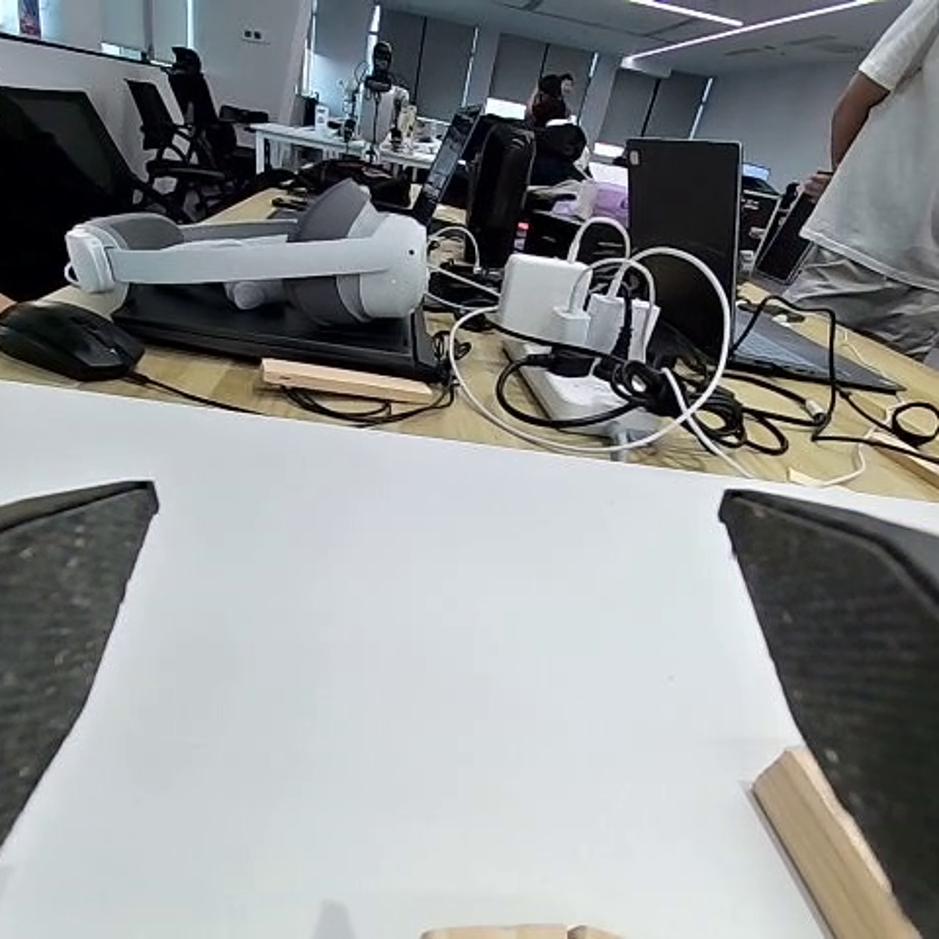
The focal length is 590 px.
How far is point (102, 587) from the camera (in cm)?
8.1
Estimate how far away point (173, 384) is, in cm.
44.3
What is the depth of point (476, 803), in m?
0.20
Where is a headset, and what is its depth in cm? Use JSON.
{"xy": [349, 263], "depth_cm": 47.9}
